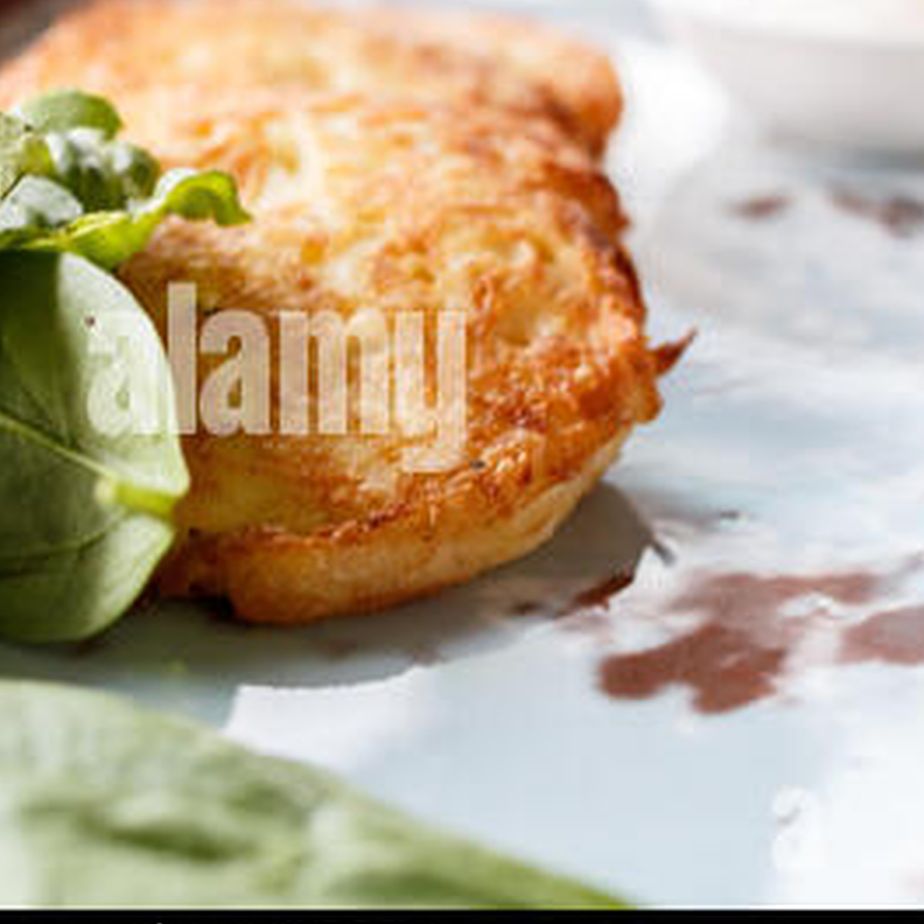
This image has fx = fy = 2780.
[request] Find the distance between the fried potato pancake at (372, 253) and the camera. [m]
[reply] Depth: 0.308 meters.
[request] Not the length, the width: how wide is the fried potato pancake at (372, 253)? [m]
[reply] I'd put it at 0.070 meters.
